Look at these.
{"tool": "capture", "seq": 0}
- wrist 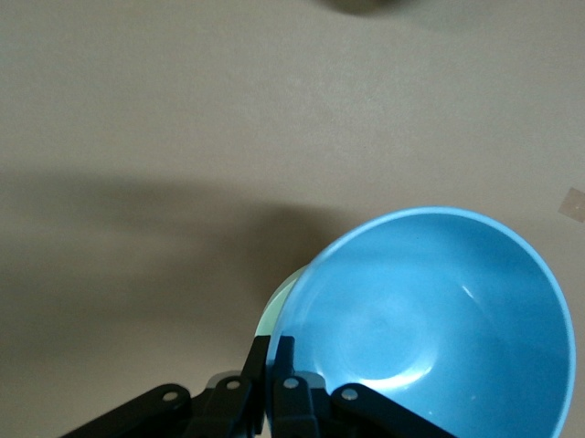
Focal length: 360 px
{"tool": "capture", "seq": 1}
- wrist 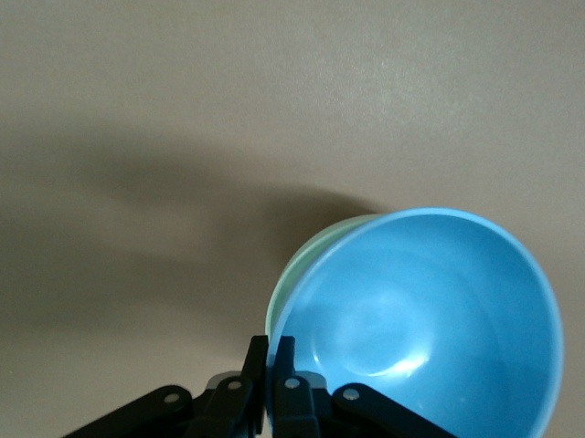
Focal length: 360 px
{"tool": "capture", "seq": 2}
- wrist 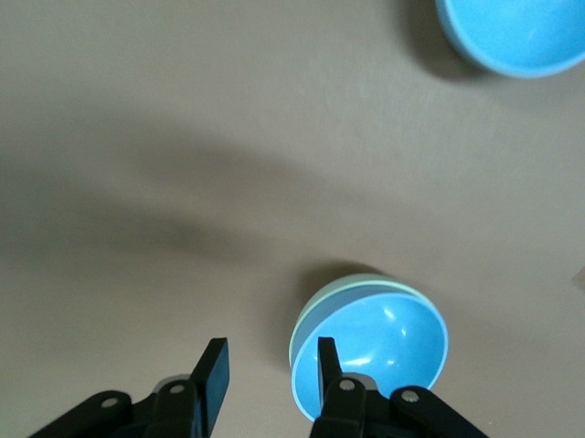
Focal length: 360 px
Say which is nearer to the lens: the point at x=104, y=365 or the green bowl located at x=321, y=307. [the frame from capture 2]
green bowl located at x=321, y=307

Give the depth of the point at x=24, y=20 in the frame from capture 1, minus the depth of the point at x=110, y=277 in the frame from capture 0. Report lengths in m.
-0.074

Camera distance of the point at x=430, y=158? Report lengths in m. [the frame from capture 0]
0.276

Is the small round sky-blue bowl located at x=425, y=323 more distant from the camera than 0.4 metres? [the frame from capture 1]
No.

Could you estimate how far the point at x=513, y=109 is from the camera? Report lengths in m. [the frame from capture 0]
0.276

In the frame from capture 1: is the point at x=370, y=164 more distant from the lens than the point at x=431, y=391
Yes.

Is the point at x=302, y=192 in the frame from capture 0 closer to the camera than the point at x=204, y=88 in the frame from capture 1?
No.

